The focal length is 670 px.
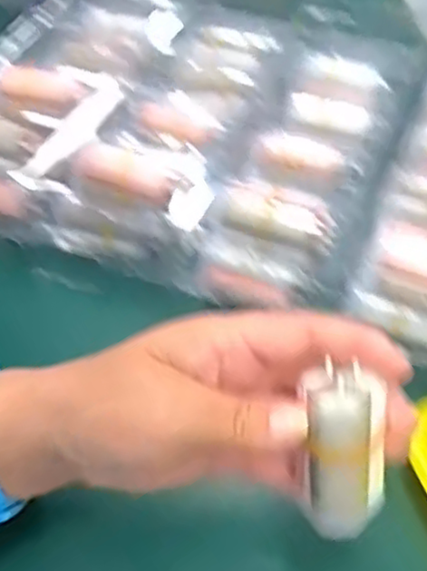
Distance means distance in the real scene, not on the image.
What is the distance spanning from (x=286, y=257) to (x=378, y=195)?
3.14 inches

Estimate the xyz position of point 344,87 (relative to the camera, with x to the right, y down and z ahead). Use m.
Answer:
(0.100, -0.148, 0.546)

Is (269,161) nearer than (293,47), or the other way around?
(269,161)

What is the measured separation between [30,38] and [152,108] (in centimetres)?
11.5

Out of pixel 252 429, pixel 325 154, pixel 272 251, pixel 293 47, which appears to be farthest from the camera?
pixel 293 47

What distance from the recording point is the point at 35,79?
0.50 meters

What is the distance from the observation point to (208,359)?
0.876ft

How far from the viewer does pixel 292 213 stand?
0.40 m

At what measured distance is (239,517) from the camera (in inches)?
15.53

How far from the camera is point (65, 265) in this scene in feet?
1.54

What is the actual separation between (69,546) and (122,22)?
44.3 centimetres

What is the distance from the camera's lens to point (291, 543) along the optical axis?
38.9cm

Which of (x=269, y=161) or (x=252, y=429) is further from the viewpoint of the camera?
(x=269, y=161)

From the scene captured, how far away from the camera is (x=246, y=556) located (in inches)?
15.34

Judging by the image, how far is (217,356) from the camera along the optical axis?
0.877 feet

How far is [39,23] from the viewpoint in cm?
56.3

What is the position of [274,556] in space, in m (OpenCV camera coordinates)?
(0.037, 0.164, 0.389)

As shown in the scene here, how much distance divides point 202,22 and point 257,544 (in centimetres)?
44.6

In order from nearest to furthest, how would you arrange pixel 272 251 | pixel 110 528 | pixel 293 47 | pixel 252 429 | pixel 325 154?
pixel 252 429
pixel 110 528
pixel 272 251
pixel 325 154
pixel 293 47

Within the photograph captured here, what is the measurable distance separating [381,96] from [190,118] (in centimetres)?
14.7

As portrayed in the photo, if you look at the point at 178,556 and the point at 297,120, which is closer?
the point at 178,556

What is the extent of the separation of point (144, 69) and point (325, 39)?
153 mm

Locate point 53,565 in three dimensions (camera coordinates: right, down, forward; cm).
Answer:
(-9.2, 15.9, 36.7)
